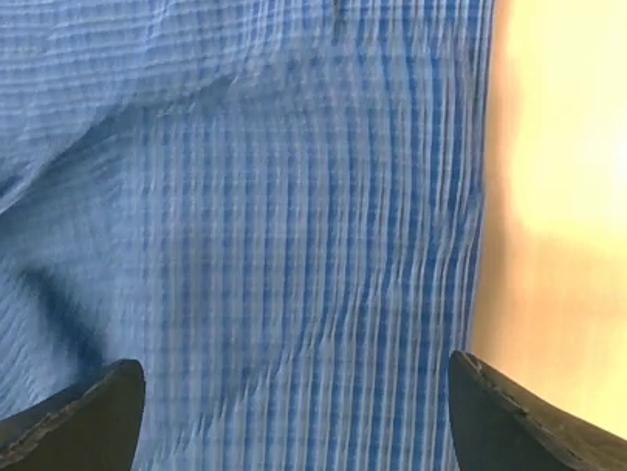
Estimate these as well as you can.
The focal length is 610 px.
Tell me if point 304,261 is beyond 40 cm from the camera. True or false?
false
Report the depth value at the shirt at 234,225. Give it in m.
The depth is 0.223 m.
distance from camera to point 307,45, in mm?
Approximately 211 mm.
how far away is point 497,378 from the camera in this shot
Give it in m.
It's about 0.120 m away.
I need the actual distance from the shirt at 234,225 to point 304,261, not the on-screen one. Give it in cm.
Around 2.9 cm, point to point.
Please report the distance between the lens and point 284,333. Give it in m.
0.219 m, roughly.
